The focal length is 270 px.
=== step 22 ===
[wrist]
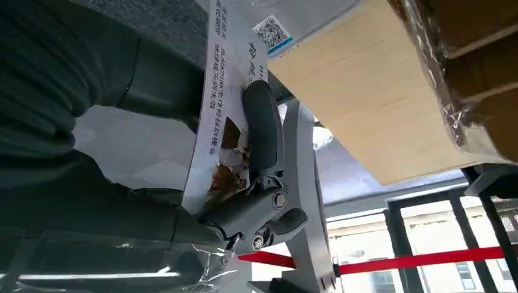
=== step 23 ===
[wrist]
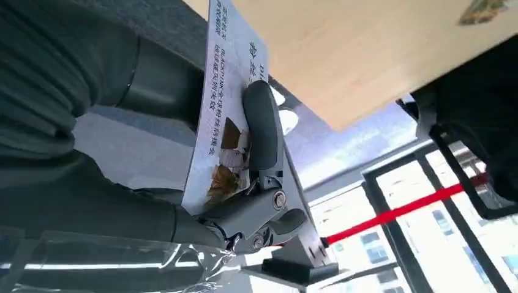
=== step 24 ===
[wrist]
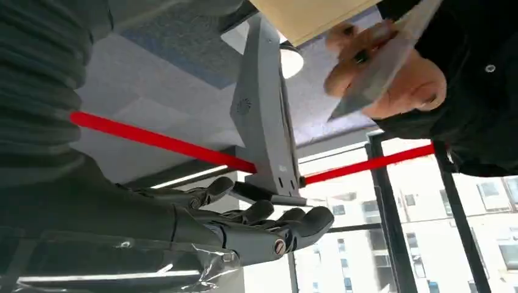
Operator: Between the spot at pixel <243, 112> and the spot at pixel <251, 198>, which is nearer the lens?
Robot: Closer: the spot at pixel <251, 198>
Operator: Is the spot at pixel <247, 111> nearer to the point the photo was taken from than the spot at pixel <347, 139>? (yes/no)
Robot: yes
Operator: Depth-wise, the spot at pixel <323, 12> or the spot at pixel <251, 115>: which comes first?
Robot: Closer: the spot at pixel <323, 12>
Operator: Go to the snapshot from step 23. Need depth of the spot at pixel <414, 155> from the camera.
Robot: Estimated at 3.10 metres.
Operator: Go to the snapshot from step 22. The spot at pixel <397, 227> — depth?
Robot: 3.03 metres from the camera.
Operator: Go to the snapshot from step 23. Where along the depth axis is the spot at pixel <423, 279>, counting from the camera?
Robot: The spot at pixel <423, 279> sits about 2.65 metres away.
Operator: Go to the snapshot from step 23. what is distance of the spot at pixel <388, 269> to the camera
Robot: About 2.93 metres.
